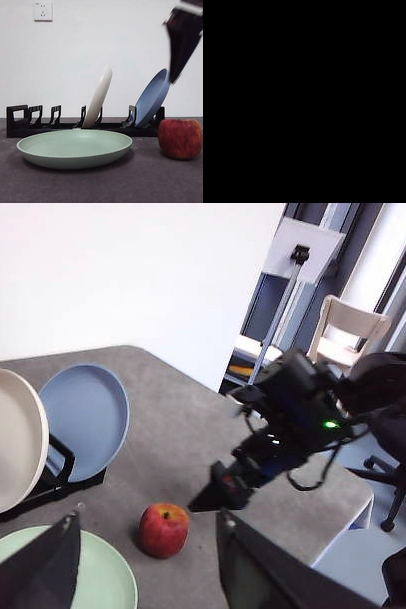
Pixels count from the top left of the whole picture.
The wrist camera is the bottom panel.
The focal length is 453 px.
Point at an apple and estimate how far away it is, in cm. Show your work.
Position in the image: (164, 530)
Edges: (155, 558), (169, 503)
Size in pixels = sqrt((169 - 155)**2 + (558 - 503)**2) = 57 px
Physical size ~ 8.2 cm
Distance from the camera = focal length * physical size / size in pixels = 453 * 8.2 / 57 = 65.2 cm
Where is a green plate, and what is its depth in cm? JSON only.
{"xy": [107, 603], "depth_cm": 56.8}
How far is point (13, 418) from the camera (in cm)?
63.9
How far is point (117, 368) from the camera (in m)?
1.162
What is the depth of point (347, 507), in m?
0.881
